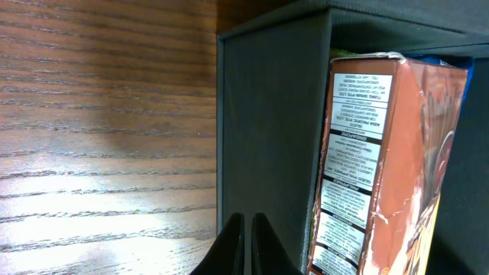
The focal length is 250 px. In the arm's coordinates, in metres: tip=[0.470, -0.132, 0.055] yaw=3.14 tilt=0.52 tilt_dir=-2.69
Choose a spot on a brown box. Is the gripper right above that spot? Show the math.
Brown box: pixel (394, 95)
Spot straight below the gripper: (196, 171)
Offset right in the picture ≈ 0.033 m
Offset up in the picture ≈ 0.051 m
Picture right, in the arm's axes = (cos(yaw), sin(yaw)) = (cos(3.14), sin(3.14)) = (-1.000, 0.002)
Picture up, in the arm's axes = (-sin(yaw), cos(yaw)) = (-0.002, -1.000)
Move = offset right · picture right + offset up · picture up = 0.033 · (-1.000, 0.002) + 0.051 · (-0.002, -1.000) = (-0.033, -0.051) m
Goal = tip + move = (0.470, -0.132) + (-0.033, -0.051) = (0.437, -0.183) m
Distance to move = √((-0.033)² + (-0.051)²) = 0.061 m
Lined up (within 0.02 m)? 0.061 ≥ 0.02, so no
